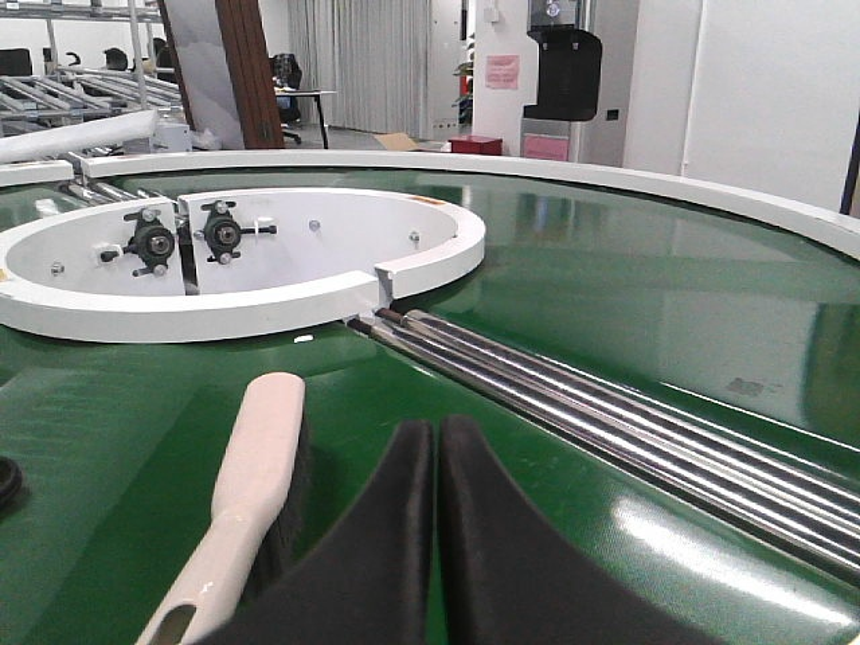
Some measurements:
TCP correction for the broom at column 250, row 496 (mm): left: 83, down: 129
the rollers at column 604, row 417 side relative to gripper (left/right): right
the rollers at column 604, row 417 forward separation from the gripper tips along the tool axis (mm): 333
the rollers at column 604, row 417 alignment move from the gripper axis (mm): right: 134, down: 192
